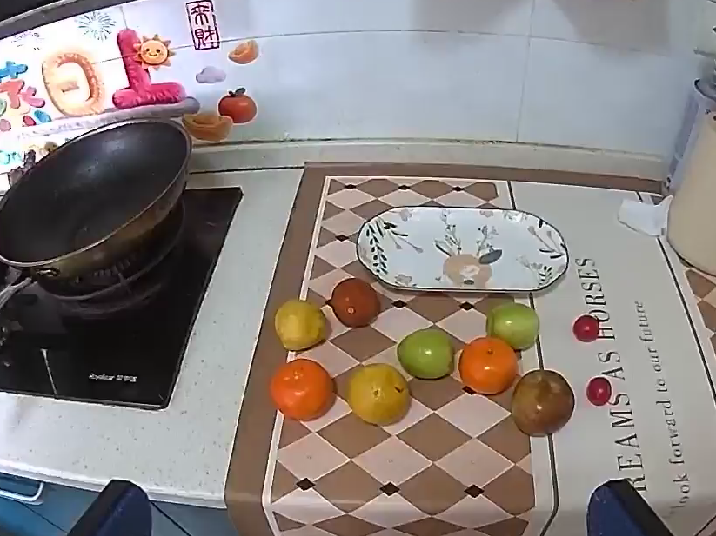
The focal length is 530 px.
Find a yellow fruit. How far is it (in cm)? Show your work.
Position in the image: (378, 393)
Edge pixels: (360, 364), (395, 422)
Size in pixels = sqrt((395 - 360)**2 + (422 - 364)**2) = 68 px
Actual size ~ 6.9 cm
Depth = focal length * actual size / size in pixels = 530 * 6.9 / 68 = 53.8 cm
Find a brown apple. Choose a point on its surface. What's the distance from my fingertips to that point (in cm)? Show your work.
Where the fingertips would meet: at (366, 466), depth ~ 13.1 cm
Brown apple: at (542, 401), depth ~ 50.7 cm
Forward = object depth - fingertip depth = 50.7 - 13.1 = 37.6 cm
Right of the fingertips ~ 17.4 cm
Down from the fingertips ~ 3.9 cm
Total distance = sqrt(forward**2 + right**2 + down**2) = sqrt(37.6**2 + 17.4**2 + 3.9**2) = 41.6 cm
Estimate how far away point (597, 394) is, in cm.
54.7
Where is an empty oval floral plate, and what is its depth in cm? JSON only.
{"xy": [464, 248], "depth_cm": 70.9}
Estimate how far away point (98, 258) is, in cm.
56.3
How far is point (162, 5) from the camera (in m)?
0.640
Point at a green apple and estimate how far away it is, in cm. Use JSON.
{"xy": [424, 354], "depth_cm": 56.5}
